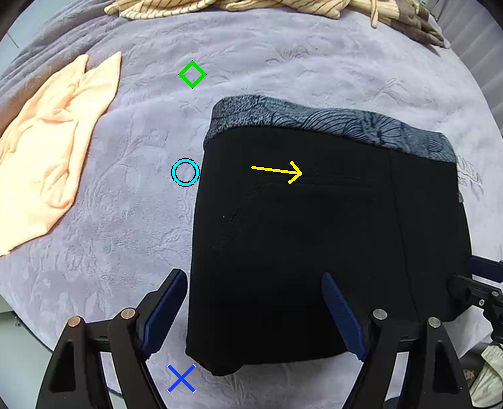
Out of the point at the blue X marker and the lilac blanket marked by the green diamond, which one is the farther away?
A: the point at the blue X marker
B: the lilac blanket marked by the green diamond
B
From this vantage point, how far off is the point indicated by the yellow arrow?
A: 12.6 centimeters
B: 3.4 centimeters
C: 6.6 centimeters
A
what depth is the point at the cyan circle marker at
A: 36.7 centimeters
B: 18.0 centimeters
B
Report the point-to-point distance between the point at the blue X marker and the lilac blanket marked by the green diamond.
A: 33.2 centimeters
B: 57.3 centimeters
A
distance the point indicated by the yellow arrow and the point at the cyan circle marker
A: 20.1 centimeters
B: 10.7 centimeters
B
